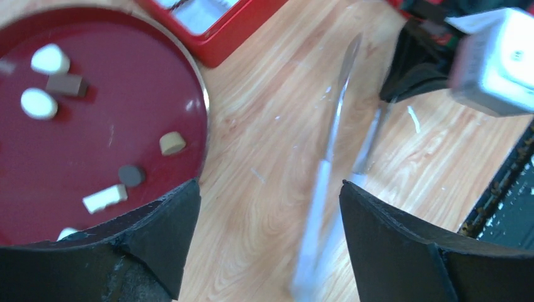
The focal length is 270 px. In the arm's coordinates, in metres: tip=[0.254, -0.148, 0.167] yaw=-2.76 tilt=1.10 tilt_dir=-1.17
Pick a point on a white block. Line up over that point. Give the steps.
White block: at (112, 195)
Going straight down, the gripper lands at: (274, 199)
Error right in the image ≈ -0.167 m
Error up in the image ≈ 0.000 m
Image right, in the arm's axes = (cos(yaw), sin(yaw)) = (cos(-2.76), sin(-2.76)) = (-0.928, -0.372)
Image up, in the arm's axes = (-sin(yaw), cos(yaw)) = (0.372, -0.928)
Move = error right × image right + error up × image up = -0.167 × (-0.928, -0.372) + 0.000 × (0.372, -0.928) = (0.155, 0.062) m
New position = tip + move = (0.254, -0.148) + (0.155, 0.062) = (0.409, -0.086) m
Distance to move = √(0.155² + 0.062²) = 0.167 m
Lined up before moving (within 0.02 m)? 0.167 ≥ 0.02, so no
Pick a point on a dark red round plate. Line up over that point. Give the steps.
Dark red round plate: at (65, 153)
Going straight down, the gripper lands at: (274, 199)
Error right in the image ≈ -0.236 m
Error up in the image ≈ 0.047 m
Image right, in the arm's axes = (cos(yaw), sin(yaw)) = (cos(-2.76), sin(-2.76)) = (-0.928, -0.372)
Image up, in the arm's axes = (-sin(yaw), cos(yaw)) = (0.372, -0.928)
Move = error right × image right + error up × image up = -0.236 × (-0.928, -0.372) + 0.047 × (0.372, -0.928) = (0.236, 0.044) m
New position = tip + move = (0.254, -0.148) + (0.236, 0.044) = (0.490, -0.104) m
Distance to move = √(0.236² + 0.044²) = 0.240 m
Lined up before moving (within 0.02 m)? 0.240 ≥ 0.02, so no
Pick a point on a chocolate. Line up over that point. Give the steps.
Chocolate: at (67, 84)
Going straight down, the gripper lands at: (274, 199)
Error right in the image ≈ -0.232 m
Error up in the image ≈ 0.122 m
Image right, in the arm's axes = (cos(yaw), sin(yaw)) = (cos(-2.76), sin(-2.76)) = (-0.928, -0.372)
Image up, in the arm's axes = (-sin(yaw), cos(yaw)) = (0.372, -0.928)
Move = error right × image right + error up × image up = -0.232 × (-0.928, -0.372) + 0.122 × (0.372, -0.928) = (0.261, -0.027) m
New position = tip + move = (0.254, -0.148) + (0.261, -0.027) = (0.515, -0.175) m
Distance to move = √(0.261² + (-0.027)²) = 0.262 m
Lined up before moving (within 0.02 m)? 0.262 ≥ 0.02, so no
